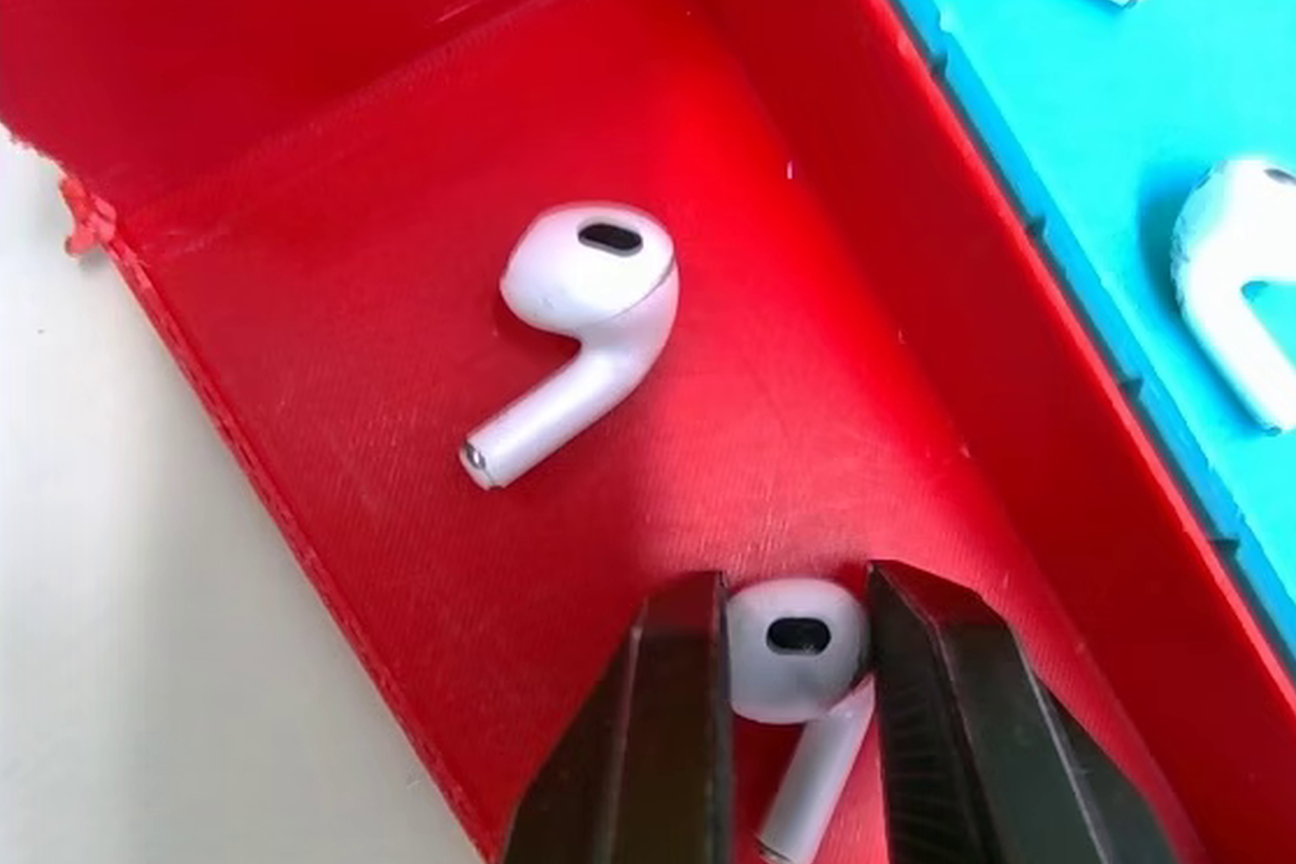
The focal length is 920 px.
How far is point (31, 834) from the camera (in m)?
0.100
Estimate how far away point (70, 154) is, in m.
0.094
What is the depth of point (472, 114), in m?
0.111
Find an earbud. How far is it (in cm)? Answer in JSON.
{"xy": [1255, 224], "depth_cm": 11.9}
